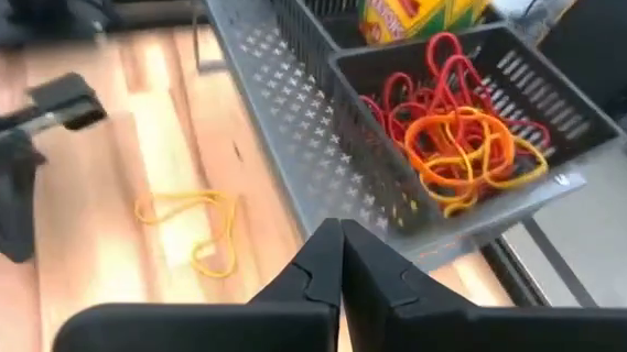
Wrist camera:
(1) Say the depth of the spot at 603,90. I need it in mm.
Solution: In camera coordinates, the spot at 603,90 has a depth of 1826 mm.
(2) Depth-wise, which is further back, the spot at 62,318 or the spot at 279,219?
Solution: As for the spot at 62,318 and the spot at 279,219, the farther away is the spot at 279,219.
(3) Out of the spot at 203,244 and the spot at 571,46, which is closer in?
Solution: The nearer to the camera, of the spot at 203,244 and the spot at 571,46, is the spot at 203,244.
(4) Please tell me whether the spot at 72,294 or the spot at 224,158 is farther from the camera.
Solution: When the spot at 72,294 and the spot at 224,158 are compared by camera distance, the farther is the spot at 224,158.
(5) How far would I have to move to get from the spot at 279,219 to the spot at 62,318 in a straight line in mm?
Solution: The distance separating the spot at 279,219 and the spot at 62,318 is roughly 187 mm.
(6) How far is the spot at 224,158 located from the spot at 603,90 in mm?
Solution: The straight-line distance between the spot at 224,158 and the spot at 603,90 is 2194 mm.
